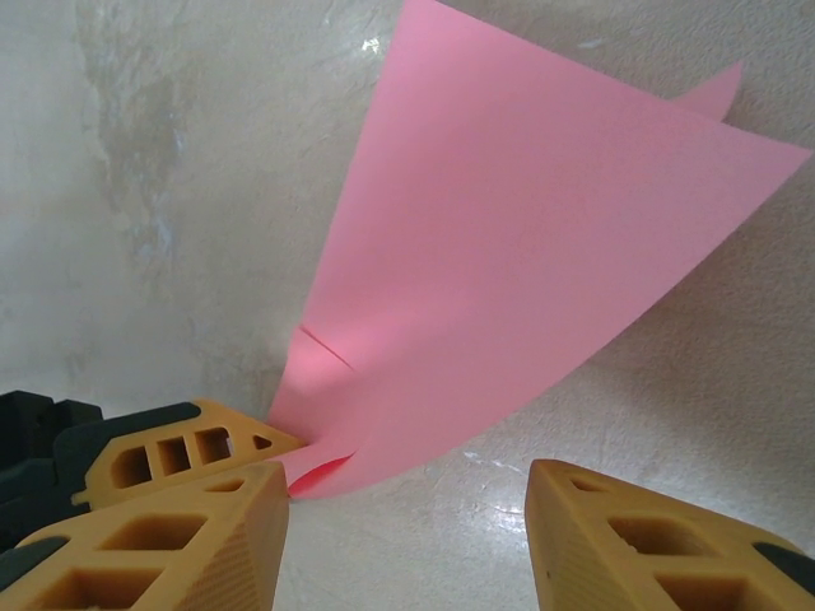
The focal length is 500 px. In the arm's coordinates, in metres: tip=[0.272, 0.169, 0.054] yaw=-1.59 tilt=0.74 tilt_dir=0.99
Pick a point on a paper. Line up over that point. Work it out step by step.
Paper: pixel (530, 197)
Going straight down, the gripper lands at: (513, 421)
Gap right in the picture ≈ 0.005 m
Gap up in the picture ≈ 0.055 m
Picture right, in the arm's axes = (cos(yaw), sin(yaw)) = (cos(-1.59), sin(-1.59)) = (-0.019, -1.000)
Picture up, in the arm's axes = (-sin(yaw), cos(yaw)) = (1.000, -0.019)
Move = gap right × picture right + gap up × picture up = 0.005 × (-0.019, -1.000) + 0.055 × (1.000, -0.019) = (0.055, -0.006) m
New position = tip + move = (0.272, 0.169) + (0.055, -0.006) = (0.327, 0.163) m
Length of the move = √(0.055² + (-0.006)²) = 0.055 m
Lined up already (within 0.02 m)? 0.055 ≥ 0.02, so no
